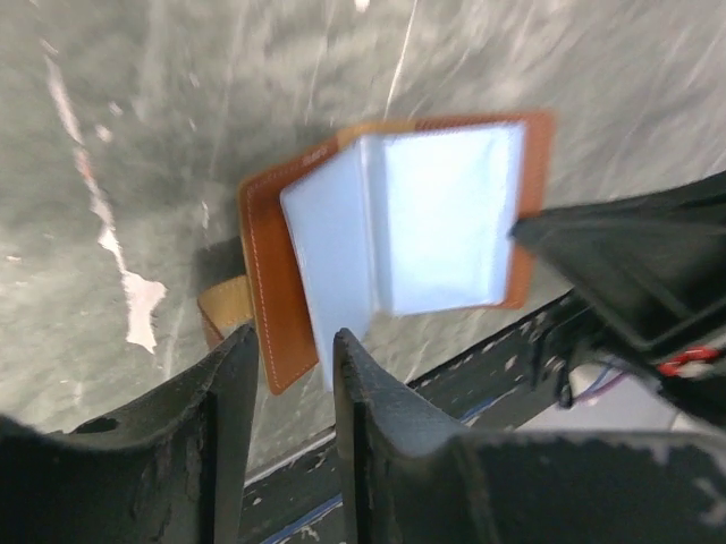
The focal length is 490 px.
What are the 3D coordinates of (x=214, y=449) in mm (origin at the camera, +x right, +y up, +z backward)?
(-27, -32, -86)

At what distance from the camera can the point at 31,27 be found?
131mm

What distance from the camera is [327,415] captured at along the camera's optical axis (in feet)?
0.94

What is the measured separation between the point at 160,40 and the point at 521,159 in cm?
14.9

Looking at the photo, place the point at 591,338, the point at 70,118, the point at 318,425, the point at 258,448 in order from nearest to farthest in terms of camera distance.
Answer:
the point at 70,118 < the point at 258,448 < the point at 318,425 < the point at 591,338

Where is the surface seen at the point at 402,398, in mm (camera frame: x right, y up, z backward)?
(7, -23, -91)

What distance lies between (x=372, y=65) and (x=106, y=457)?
7.72 inches

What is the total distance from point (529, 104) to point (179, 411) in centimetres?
26.0

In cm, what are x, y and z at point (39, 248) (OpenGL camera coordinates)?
(-11.0, 0.8, -15.5)

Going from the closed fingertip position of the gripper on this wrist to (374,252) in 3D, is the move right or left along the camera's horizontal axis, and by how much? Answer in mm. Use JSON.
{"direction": "right", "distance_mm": 26}

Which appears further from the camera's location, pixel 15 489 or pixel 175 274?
pixel 175 274

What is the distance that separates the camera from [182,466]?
0.07m

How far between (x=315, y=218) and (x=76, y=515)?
15.7 cm

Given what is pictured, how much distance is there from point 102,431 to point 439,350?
27.9cm

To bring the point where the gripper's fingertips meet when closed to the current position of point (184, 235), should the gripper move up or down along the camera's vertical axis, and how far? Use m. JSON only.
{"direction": "up", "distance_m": 0.033}

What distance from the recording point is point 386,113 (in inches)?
8.72

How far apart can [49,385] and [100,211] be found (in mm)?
73

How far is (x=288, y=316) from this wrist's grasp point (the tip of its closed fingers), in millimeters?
57

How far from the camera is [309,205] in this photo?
18.8 cm

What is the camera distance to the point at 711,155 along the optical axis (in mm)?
459

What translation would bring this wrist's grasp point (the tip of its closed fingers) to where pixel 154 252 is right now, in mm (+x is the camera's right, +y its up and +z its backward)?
(-59, 26, -33)

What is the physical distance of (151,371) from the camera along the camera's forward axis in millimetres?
202

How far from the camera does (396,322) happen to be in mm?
290

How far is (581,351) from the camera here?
439mm

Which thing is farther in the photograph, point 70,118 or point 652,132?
point 652,132

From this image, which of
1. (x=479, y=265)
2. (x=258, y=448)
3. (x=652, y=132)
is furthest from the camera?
(x=652, y=132)

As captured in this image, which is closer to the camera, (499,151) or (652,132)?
(499,151)
